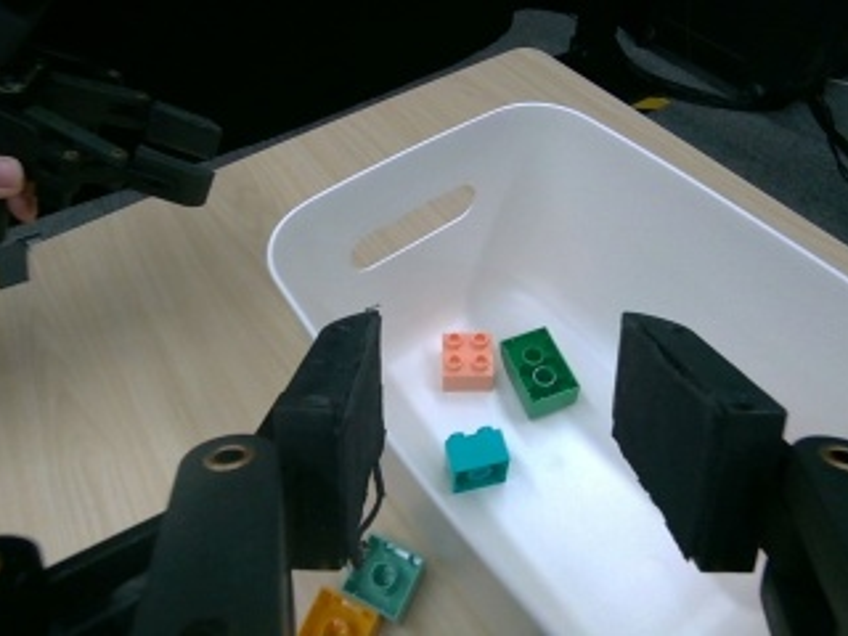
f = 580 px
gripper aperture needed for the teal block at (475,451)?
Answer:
3cm
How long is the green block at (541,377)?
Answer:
5cm
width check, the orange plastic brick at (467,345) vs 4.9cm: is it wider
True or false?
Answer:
false
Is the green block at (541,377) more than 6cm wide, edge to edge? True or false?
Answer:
false
